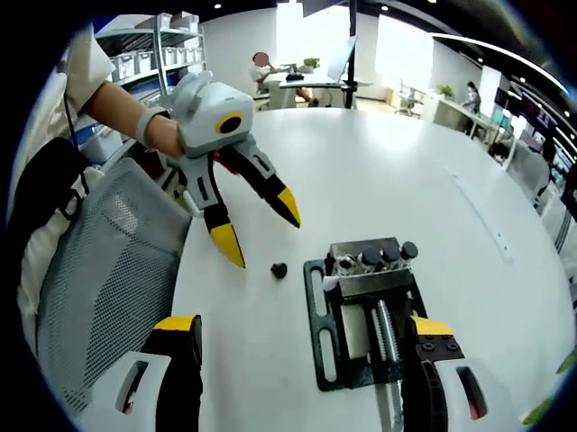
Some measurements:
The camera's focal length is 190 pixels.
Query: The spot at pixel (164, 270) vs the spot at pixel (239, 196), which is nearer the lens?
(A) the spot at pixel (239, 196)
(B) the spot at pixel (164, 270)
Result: B
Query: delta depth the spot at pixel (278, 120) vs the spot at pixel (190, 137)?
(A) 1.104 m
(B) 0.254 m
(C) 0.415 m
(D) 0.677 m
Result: C
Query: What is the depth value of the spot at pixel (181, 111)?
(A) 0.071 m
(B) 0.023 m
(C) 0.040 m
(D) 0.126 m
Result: D
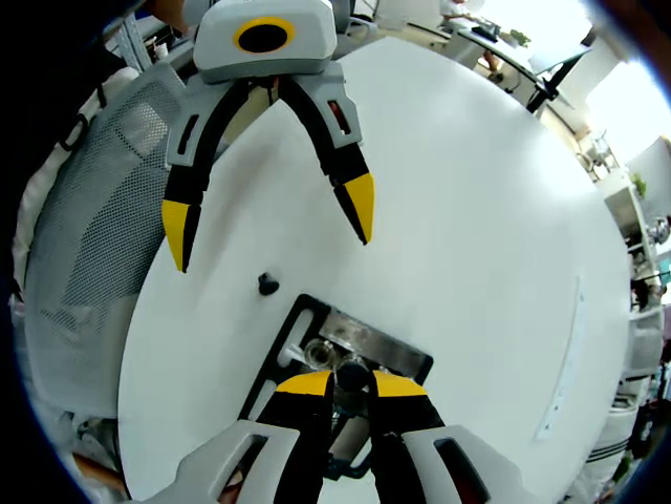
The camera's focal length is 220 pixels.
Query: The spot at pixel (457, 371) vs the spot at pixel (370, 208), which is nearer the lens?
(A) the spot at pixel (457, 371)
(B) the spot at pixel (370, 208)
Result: B
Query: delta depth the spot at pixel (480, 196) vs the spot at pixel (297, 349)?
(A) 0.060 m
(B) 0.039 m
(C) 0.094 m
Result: C
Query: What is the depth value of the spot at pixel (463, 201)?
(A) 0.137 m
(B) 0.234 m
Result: B
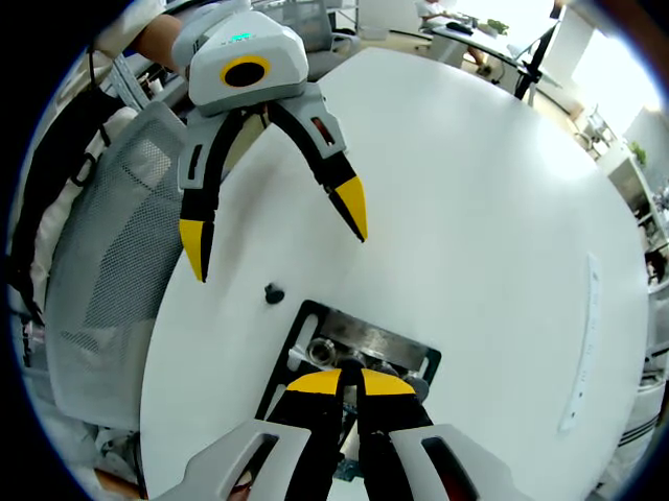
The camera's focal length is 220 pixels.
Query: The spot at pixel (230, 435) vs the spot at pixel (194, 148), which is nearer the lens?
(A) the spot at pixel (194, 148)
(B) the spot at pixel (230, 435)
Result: B
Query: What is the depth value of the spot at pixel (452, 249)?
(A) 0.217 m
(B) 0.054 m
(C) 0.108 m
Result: A
